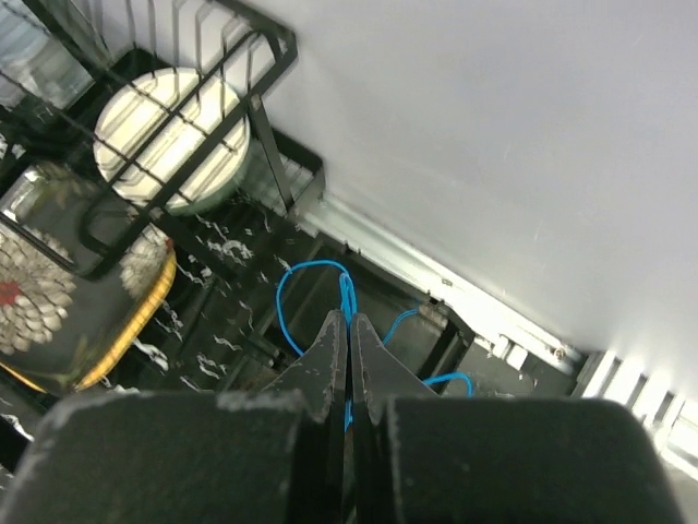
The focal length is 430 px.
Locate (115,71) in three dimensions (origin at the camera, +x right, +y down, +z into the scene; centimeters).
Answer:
(-26.7, -21.9, 47.4)

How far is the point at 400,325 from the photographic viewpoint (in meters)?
0.454

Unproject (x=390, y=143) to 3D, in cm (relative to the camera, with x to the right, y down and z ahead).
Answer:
(3.0, -9.8, 34.1)

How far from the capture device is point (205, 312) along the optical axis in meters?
0.467

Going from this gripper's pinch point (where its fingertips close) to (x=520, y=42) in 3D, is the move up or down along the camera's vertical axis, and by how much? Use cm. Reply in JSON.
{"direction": "up", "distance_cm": 12.2}

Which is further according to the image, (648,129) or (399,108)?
(399,108)

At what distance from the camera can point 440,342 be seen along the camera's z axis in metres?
0.443

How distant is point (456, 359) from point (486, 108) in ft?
0.810

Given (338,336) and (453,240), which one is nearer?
(338,336)

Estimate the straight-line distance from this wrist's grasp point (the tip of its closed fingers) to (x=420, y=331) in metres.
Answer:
0.315

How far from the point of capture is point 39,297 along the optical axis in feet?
1.440

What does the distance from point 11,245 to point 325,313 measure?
1.124ft

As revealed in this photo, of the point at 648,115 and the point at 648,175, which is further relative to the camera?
the point at 648,175

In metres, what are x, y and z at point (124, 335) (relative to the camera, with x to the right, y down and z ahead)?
(-0.228, 0.069, 0.423)

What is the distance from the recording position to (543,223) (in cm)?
31.0

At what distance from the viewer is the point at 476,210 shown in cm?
35.2

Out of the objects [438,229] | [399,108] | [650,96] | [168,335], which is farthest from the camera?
[168,335]

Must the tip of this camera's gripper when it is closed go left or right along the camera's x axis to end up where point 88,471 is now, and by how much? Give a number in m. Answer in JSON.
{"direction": "left", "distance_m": 0.017}

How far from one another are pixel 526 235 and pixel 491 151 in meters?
0.096

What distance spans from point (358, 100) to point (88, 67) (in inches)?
13.14

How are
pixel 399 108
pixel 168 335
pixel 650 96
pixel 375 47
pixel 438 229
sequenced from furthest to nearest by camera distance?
pixel 168 335 > pixel 438 229 > pixel 399 108 > pixel 375 47 > pixel 650 96

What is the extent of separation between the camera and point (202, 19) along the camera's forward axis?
34.4cm

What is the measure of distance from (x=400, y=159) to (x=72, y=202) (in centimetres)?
35.9

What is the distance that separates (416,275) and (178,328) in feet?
0.908

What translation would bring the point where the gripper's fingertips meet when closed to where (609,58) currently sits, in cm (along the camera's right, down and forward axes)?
(10.9, -10.7, 2.8)

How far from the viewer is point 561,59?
0.190 m

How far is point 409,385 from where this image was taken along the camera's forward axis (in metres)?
0.084
